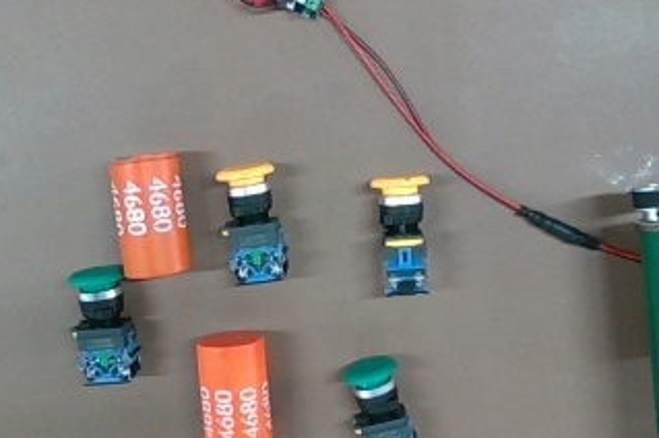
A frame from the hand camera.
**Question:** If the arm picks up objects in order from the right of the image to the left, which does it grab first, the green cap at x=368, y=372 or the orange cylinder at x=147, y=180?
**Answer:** The green cap

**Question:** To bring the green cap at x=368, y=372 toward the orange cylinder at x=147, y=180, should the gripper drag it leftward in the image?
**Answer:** Yes

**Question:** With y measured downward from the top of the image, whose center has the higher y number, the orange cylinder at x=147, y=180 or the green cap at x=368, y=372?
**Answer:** The green cap

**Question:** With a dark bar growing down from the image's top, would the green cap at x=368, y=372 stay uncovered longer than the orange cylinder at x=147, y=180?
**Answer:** Yes

